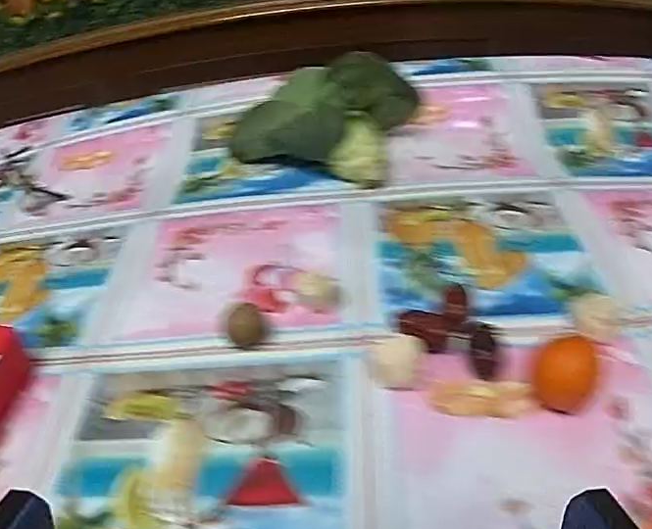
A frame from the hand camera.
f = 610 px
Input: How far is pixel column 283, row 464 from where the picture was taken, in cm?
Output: About 22.3 centimeters.
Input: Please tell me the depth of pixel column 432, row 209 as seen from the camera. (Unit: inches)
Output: About 14.6 inches.
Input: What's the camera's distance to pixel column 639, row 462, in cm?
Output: About 20.4 centimeters.
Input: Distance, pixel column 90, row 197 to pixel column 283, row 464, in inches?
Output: About 12.0 inches.
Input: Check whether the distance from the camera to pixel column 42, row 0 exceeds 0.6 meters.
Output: Yep.
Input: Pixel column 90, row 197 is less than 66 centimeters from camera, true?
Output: Yep.
